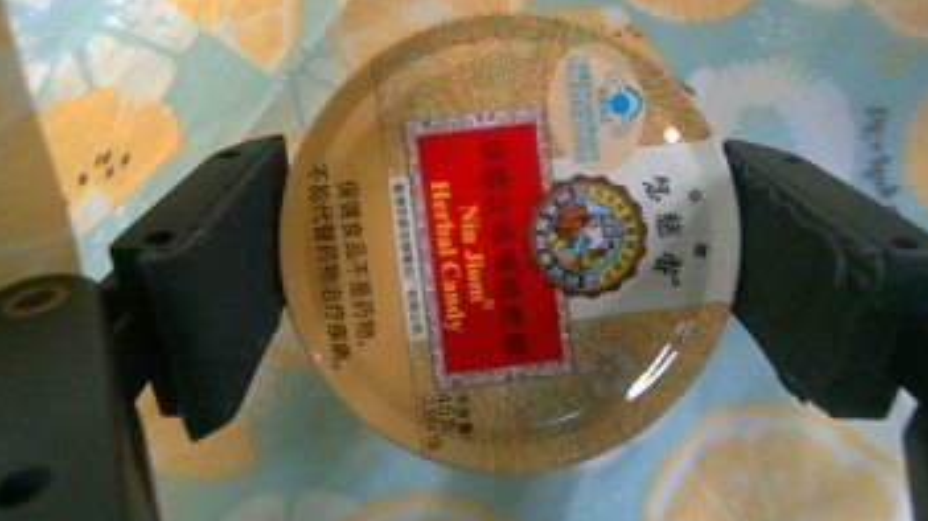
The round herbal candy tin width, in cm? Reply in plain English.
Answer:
Just about 6.4 centimetres.
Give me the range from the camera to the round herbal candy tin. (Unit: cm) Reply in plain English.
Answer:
8.1 centimetres from the camera.
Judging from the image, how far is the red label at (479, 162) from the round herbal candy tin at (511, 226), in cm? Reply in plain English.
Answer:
Approximately 1.0 centimetres.
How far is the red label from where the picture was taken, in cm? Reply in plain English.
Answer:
8.0 centimetres, roughly.
